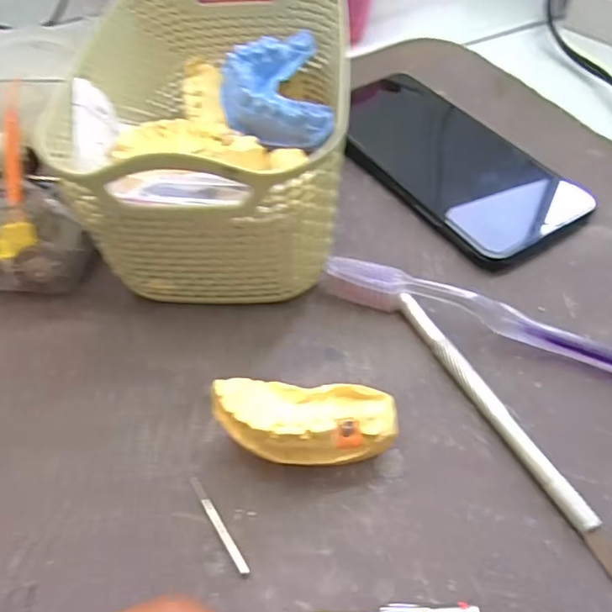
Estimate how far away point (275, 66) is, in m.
0.27
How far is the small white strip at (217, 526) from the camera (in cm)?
19.6
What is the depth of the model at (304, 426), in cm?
20.5
